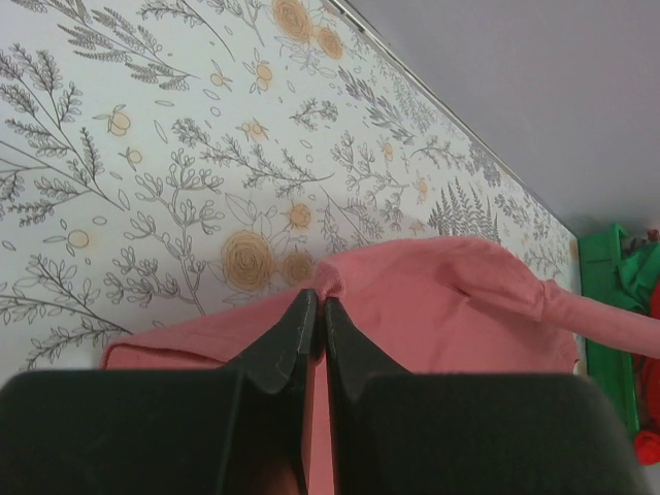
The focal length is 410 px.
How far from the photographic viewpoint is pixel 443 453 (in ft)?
0.098

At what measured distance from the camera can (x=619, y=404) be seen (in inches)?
23.50

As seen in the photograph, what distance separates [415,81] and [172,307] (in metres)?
0.370

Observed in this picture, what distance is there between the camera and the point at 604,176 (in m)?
0.596

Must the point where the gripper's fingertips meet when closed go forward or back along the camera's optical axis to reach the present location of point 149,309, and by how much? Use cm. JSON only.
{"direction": "forward", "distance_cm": 6.5}

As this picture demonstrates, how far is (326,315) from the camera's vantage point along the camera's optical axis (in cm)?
11.9

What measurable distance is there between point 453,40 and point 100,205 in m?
0.390

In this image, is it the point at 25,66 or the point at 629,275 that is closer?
the point at 25,66

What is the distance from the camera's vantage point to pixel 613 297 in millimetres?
618

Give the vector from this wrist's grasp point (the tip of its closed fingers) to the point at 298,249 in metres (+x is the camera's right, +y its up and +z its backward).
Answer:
(-0.015, 0.020, -0.139)

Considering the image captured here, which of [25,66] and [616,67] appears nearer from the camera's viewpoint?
[25,66]

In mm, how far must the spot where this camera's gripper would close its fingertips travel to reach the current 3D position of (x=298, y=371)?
72

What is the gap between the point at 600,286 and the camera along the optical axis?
25.71 inches

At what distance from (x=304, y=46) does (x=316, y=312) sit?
0.897ft

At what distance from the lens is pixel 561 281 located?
0.625 metres

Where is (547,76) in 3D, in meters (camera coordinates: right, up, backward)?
(0.252, 0.196, -0.448)

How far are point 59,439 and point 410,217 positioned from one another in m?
0.374

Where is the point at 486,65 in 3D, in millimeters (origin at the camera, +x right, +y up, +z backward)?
(183, 207, -447)

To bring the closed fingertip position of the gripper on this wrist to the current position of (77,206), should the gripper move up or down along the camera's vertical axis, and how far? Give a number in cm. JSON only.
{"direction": "up", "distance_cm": 4.0}

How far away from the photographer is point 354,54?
0.366m

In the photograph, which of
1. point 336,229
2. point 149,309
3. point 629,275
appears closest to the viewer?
point 149,309

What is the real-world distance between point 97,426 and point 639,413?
0.763m

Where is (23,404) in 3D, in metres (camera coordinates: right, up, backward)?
(-0.024, -0.012, -0.032)

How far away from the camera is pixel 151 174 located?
22.7 cm

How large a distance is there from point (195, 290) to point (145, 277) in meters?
0.029

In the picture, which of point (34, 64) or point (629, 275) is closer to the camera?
point (34, 64)

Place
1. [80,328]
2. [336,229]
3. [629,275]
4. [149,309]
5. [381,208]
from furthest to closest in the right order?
[629,275] > [381,208] > [336,229] > [149,309] > [80,328]
